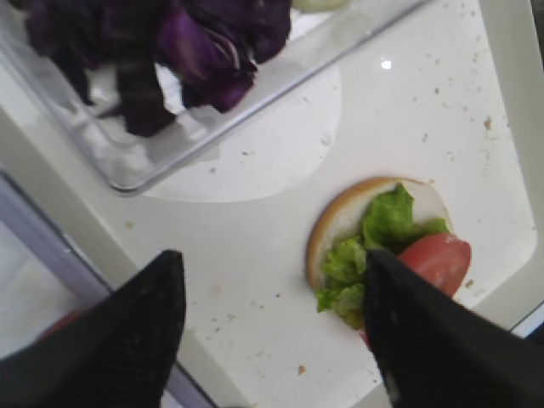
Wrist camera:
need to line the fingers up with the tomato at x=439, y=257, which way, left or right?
The tomato at x=439, y=257? right.
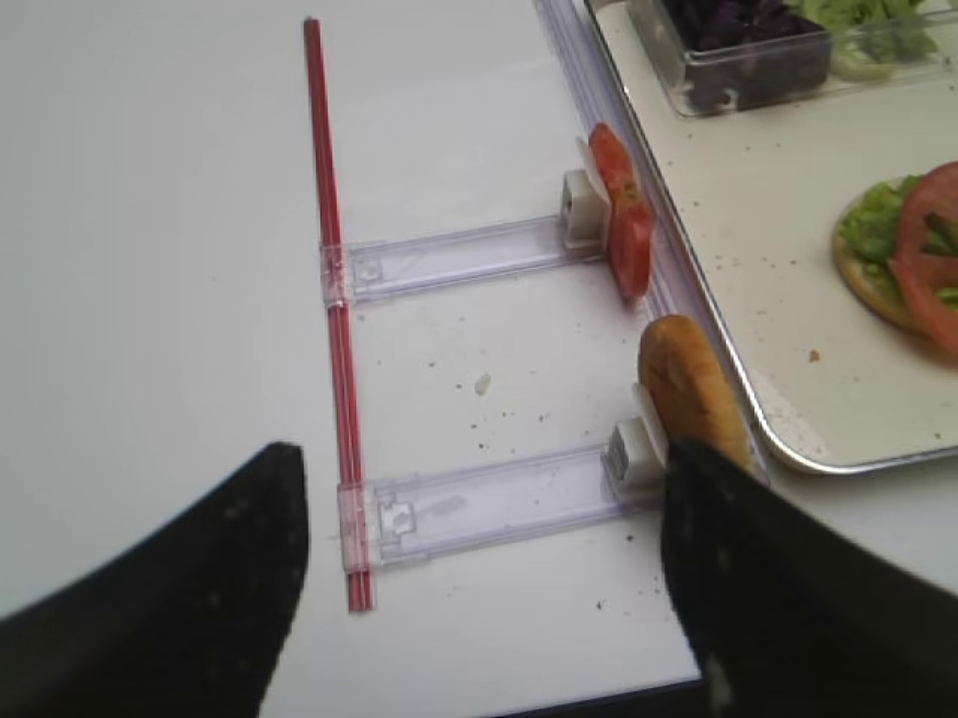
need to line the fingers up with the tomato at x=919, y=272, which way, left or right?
The tomato at x=919, y=272? right.
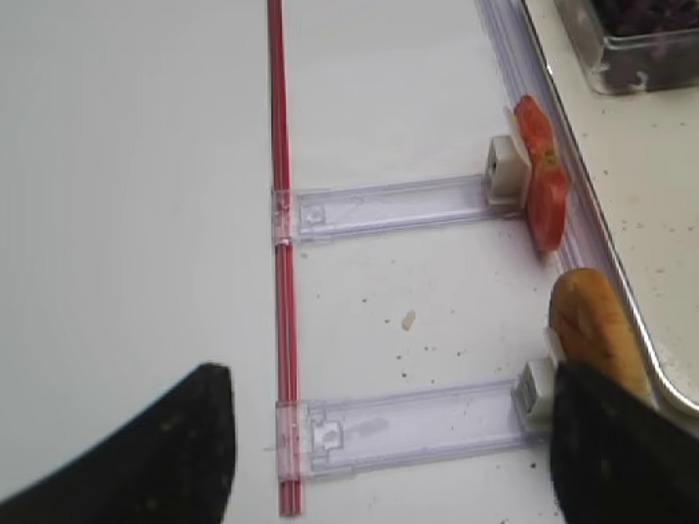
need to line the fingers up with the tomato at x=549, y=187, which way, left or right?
The tomato at x=549, y=187? right.
